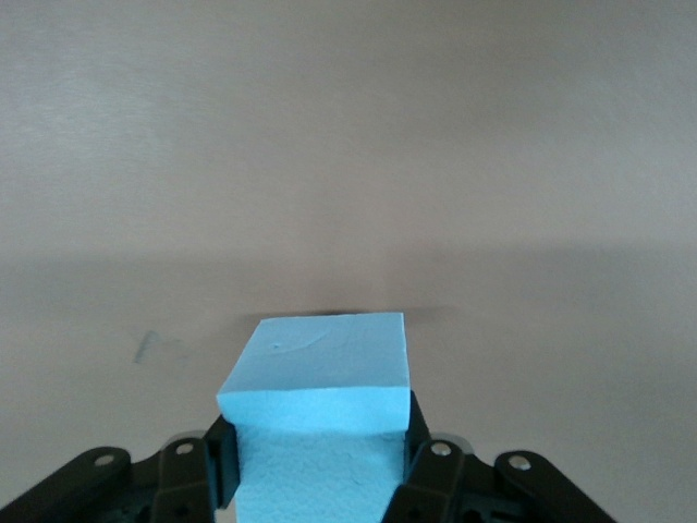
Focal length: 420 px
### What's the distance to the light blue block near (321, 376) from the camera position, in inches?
approx. 5.1 in

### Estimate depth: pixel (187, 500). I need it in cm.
approx. 8.5 cm

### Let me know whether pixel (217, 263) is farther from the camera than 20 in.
no

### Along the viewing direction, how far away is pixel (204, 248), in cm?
approx. 20.5 cm

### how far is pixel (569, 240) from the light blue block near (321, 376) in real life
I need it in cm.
approx. 15.1 cm

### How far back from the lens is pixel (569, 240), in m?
approx. 0.211 m

